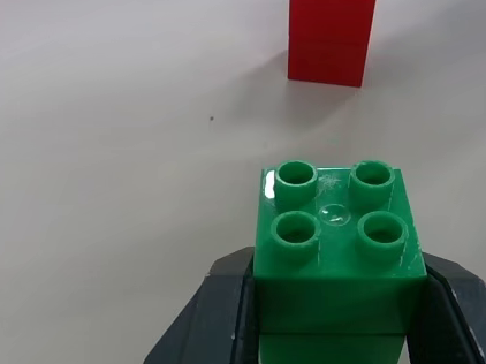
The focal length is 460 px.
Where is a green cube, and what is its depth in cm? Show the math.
Pixel: (332, 270)
Edges: (253, 268), (425, 268)
Apparent size = 425 − 253 = 172 px
True size ≈ 3.1 cm
Distance from the camera = focal length × true size / apparent size = 460 × 3.1 / 172 = 8.3 cm
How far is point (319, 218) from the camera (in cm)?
9.1
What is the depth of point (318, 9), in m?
0.17
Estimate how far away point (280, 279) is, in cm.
8.1
